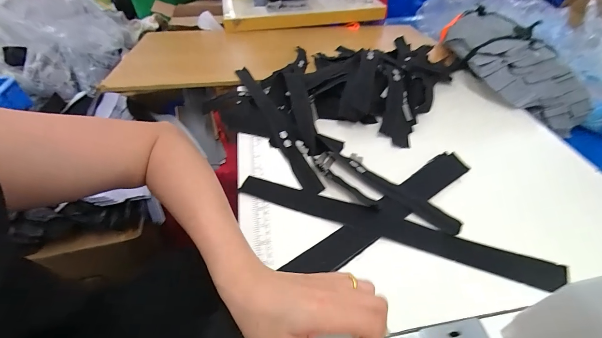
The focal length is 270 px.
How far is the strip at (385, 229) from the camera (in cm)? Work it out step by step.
Opposite edges: (243, 183), (566, 283)
True size ≈ 43.0 cm
Apparent size = sqrt((566 - 243)^2 + (283 - 183)^2) = 338 px
Distance from the camera = focal length * true size / apparent size = 270 * 43.0 / 338 = 34.3 cm
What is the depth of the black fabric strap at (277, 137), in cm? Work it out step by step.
Opposite edges: (246, 68), (314, 193)
True size ≈ 25.5 cm
Apparent size = sqrt((314 - 246)^2 + (193 - 68)^2) = 142 px
Distance from the camera = focal length * true size / apparent size = 270 * 25.5 / 142 = 48.5 cm
